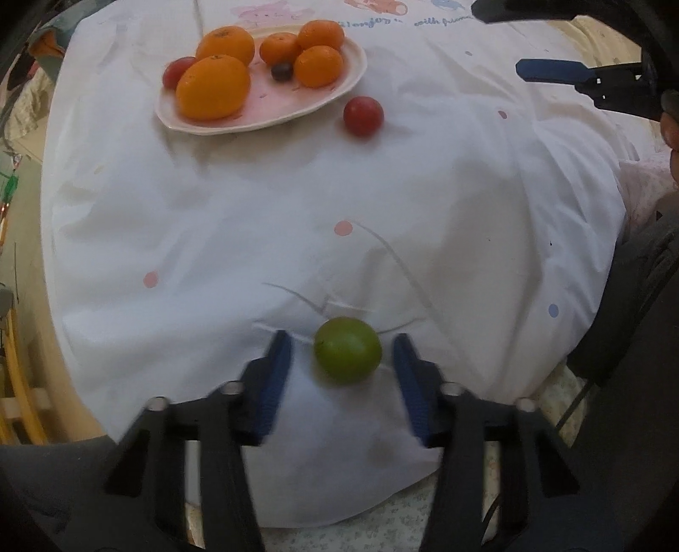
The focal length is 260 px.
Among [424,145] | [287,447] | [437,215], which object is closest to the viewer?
[287,447]

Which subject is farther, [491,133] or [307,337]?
[491,133]

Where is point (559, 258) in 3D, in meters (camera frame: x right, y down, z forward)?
(0.176, -0.011, 0.157)

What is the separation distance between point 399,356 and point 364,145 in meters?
0.147

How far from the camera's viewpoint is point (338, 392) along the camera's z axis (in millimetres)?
124

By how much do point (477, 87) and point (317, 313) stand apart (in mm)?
278

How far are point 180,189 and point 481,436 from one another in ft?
0.683

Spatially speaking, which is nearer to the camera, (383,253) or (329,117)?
(383,253)

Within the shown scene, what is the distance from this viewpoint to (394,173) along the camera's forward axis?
0.536 ft

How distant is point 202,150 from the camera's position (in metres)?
0.162

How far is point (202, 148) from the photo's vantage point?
16.3 centimetres

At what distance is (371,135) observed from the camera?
0.178 metres

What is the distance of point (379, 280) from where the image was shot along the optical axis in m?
0.139

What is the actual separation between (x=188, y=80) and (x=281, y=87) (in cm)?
8.9

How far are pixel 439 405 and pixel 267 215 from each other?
0.138 metres

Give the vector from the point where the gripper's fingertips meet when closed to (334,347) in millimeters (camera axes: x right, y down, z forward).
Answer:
(-3, -3, -23)

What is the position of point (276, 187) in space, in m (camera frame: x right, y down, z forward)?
(-0.043, -0.056, 0.162)

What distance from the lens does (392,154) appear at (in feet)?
0.565

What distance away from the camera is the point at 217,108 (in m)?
0.156

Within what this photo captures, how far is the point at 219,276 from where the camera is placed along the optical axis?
140mm

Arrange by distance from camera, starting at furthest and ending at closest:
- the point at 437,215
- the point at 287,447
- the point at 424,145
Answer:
the point at 424,145, the point at 437,215, the point at 287,447

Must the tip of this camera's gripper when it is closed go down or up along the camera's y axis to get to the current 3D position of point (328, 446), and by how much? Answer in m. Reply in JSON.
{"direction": "down", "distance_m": 0.058}

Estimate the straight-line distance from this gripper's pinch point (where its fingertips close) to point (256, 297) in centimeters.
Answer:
5.0

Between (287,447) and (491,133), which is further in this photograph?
(491,133)

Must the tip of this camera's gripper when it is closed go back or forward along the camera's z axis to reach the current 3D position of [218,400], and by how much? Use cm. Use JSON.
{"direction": "back", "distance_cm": 6.5}

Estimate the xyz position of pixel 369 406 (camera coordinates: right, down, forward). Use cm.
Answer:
(1.5, 7.0, 12.4)

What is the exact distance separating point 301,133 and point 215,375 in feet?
0.561
